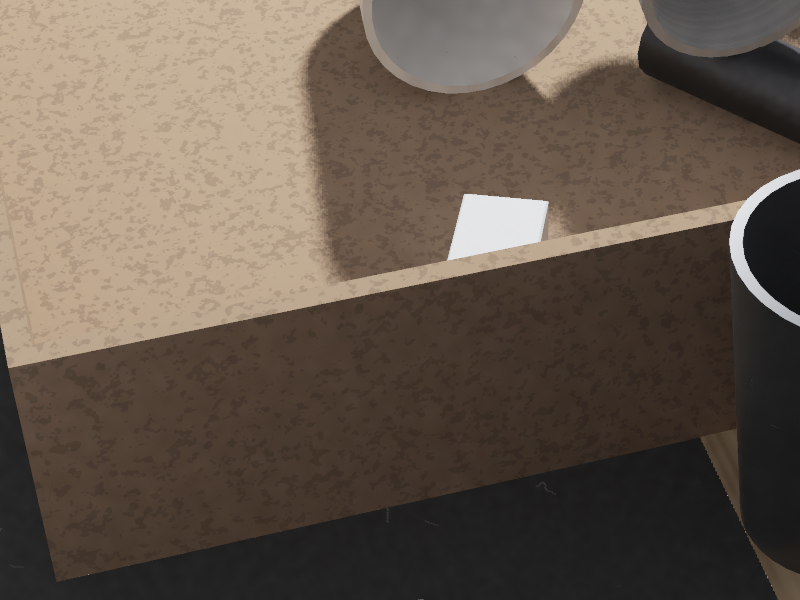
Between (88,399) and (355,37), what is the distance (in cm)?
24.5

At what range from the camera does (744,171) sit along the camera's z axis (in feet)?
2.005

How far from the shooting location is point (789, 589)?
19.31 inches

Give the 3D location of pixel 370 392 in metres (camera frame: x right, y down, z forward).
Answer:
(-0.007, 0.023, 0.486)

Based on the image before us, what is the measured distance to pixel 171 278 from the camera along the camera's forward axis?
1.909 feet

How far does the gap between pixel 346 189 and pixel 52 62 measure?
0.408ft

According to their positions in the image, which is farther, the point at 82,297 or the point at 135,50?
the point at 135,50

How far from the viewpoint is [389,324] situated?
1.553 ft

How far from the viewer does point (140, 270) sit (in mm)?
585

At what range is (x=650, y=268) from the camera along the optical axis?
0.485 m

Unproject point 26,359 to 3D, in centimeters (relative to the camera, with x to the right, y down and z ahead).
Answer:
(-8.6, 1.4, 45.2)

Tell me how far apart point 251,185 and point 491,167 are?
75mm

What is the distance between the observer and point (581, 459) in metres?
0.524

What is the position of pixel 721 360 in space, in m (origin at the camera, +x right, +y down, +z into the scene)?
(0.084, 0.016, 0.513)

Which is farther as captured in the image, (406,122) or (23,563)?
(406,122)

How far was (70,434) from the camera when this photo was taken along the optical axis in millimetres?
469

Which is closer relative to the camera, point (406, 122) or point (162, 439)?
point (162, 439)

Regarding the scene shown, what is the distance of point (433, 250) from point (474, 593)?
129 mm

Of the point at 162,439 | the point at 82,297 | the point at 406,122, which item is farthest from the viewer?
the point at 406,122

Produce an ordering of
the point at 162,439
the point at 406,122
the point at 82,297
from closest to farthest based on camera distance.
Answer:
the point at 162,439
the point at 82,297
the point at 406,122

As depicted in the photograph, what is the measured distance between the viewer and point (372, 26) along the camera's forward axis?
2.032ft

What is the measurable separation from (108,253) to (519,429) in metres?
0.151

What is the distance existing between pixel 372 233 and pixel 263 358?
132mm
